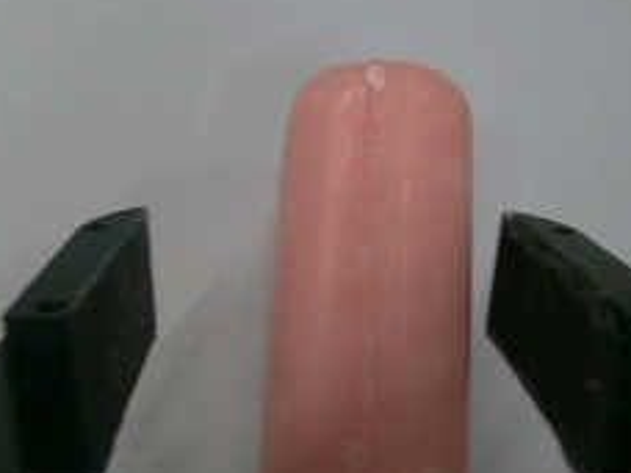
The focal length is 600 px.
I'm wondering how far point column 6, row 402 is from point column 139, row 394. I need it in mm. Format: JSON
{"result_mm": 68}
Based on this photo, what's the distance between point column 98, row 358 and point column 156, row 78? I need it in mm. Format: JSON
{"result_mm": 90}
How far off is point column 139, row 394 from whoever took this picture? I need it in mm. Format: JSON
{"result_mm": 128}
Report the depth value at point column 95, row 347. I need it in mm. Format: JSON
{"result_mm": 75}
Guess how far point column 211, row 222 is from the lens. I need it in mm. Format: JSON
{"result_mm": 139}
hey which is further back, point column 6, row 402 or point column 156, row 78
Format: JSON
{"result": "point column 156, row 78"}
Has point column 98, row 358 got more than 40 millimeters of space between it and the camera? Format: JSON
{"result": true}
